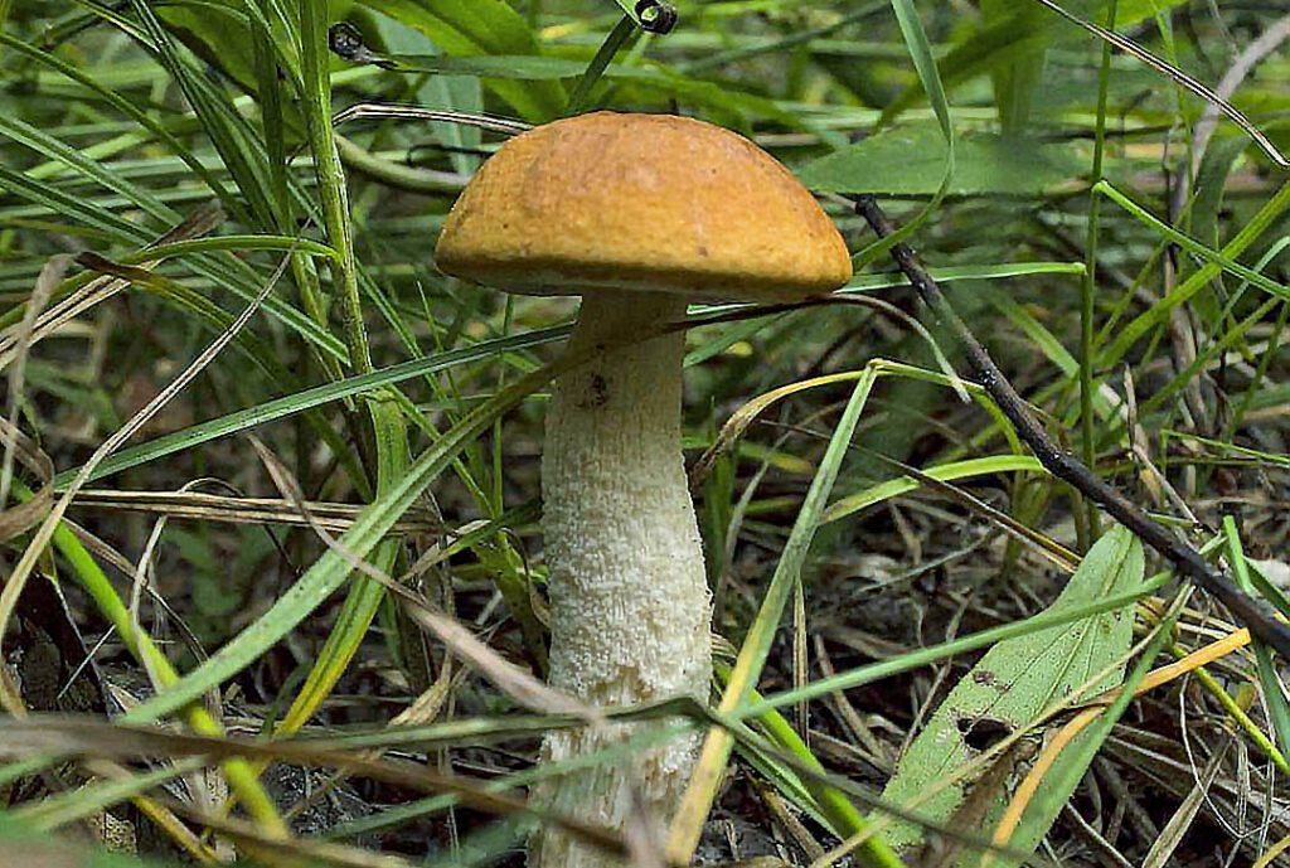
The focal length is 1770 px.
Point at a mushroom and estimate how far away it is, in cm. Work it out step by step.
Location: (626, 401)
Edge pixels: (600, 866), (641, 117)
Size in the image = √((641 − 600)² + (866 − 117)²) = 750 px
Actual size ≈ 13.8 cm
Depth = focal length × actual size / size in the image = 1770 × 13.8 / 750 = 32.6 cm
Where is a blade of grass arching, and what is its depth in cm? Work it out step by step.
Location: (310, 399)
Edge pixels: (54, 478), (566, 326)
Size in the image = √((566 − 54)² + (478 − 326)²) = 534 px
Actual size ≈ 9.8 cm
Depth = focal length × actual size / size in the image = 1770 × 9.8 / 534 = 32.5 cm
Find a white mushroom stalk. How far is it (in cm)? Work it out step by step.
Location: (621, 562)
Edge pixels: (605, 864), (625, 295)
Size in the image = √((625 − 605)² + (864 − 295)²) = 569 px
Actual size ≈ 10.8 cm
Depth = focal length × actual size / size in the image = 1770 × 10.8 / 569 = 33.6 cm
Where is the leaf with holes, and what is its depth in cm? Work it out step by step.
Location: (1014, 702)
Edge pixels: (893, 844), (1140, 544)
Size in the image = √((1140 − 893)² + (844 − 544)²) = 389 px
Actual size ≈ 7.1 cm
Depth = focal length × actual size / size in the image = 1770 × 7.1 / 389 = 32.3 cm
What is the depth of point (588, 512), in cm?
33.7
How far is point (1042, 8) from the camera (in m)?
0.413
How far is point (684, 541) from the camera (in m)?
0.340
